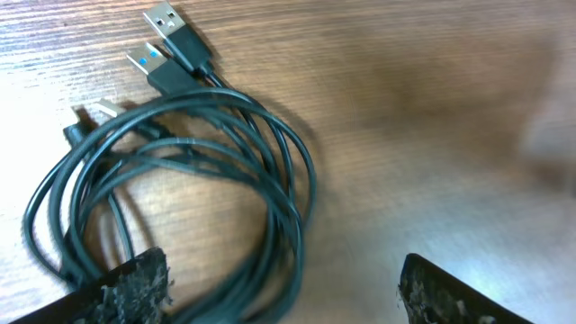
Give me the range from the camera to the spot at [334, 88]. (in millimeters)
Approximately 154 millimeters

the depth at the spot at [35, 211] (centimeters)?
Approximately 12.7 centimeters

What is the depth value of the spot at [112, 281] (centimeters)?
Approximately 6.9 centimeters

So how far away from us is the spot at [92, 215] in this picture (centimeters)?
Approximately 13.5 centimeters

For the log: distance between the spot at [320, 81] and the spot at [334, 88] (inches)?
Approximately 0.3 inches

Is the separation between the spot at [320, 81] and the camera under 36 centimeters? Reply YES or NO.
YES

